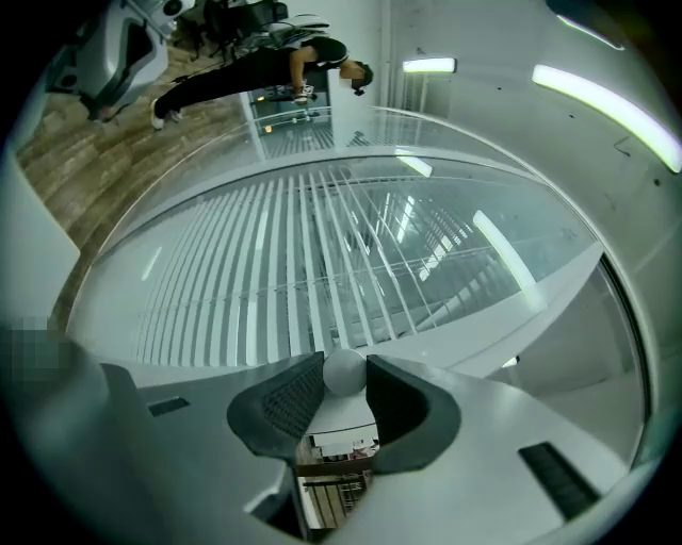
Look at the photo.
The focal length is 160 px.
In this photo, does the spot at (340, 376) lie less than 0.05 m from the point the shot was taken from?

No

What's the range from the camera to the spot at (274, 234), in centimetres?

The camera is 22.4 cm from the spot at (274, 234).

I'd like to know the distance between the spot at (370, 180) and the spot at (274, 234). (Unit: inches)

Straight line: 8.6 in.

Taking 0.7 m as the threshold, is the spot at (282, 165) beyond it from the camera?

No

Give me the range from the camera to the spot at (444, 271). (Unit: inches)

Depth: 6.7 in.

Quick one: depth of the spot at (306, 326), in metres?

I'd estimate 0.146 m.

